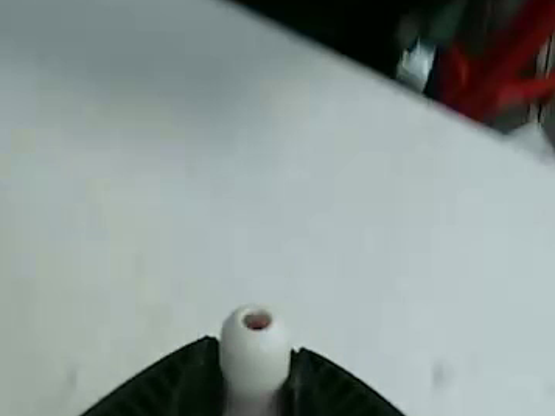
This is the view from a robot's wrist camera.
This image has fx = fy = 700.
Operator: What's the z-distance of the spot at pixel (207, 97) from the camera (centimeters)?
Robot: 41.2cm.
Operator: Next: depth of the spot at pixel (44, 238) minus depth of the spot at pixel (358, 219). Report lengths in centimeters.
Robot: -6.3cm.
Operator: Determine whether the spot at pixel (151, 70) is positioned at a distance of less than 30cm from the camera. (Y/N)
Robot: N.
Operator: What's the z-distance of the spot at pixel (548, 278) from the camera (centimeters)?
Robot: 44.5cm.
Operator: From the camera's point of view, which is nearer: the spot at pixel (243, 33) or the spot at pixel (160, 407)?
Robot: The spot at pixel (160, 407).
